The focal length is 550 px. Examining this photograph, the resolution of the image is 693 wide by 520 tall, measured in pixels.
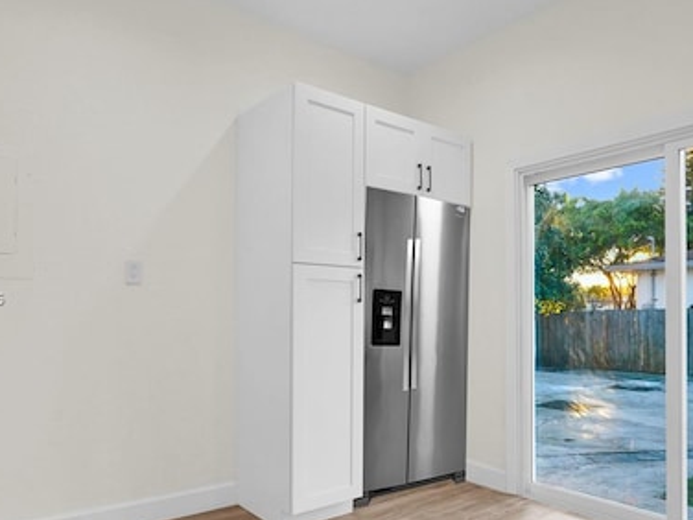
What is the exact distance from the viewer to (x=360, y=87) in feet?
12.9

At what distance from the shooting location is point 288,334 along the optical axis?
2.79 metres

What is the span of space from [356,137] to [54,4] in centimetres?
161

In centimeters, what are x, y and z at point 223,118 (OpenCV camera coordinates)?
(-71, -81, 328)

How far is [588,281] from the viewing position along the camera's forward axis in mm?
3156

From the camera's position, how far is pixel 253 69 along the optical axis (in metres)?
3.42

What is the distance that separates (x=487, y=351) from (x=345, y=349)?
3.41 ft

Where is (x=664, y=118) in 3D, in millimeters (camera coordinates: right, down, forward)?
(1575, -690, 2731)

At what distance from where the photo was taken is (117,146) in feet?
9.48

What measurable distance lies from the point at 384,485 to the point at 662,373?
1.64 metres

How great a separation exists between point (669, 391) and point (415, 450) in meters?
1.44

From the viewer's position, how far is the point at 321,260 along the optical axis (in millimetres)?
2921

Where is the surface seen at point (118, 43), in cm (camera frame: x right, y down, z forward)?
(-118, -111, 295)

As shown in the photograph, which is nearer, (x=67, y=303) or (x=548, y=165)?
(x=67, y=303)

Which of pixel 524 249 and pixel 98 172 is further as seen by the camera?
pixel 524 249

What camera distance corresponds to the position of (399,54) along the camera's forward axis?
391 centimetres

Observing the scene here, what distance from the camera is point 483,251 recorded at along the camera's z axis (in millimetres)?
3566

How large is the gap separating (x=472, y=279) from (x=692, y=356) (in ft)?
4.46

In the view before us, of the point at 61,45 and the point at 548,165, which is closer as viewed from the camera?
the point at 61,45

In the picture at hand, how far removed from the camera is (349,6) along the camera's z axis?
131 inches

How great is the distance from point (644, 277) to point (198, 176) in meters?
2.50
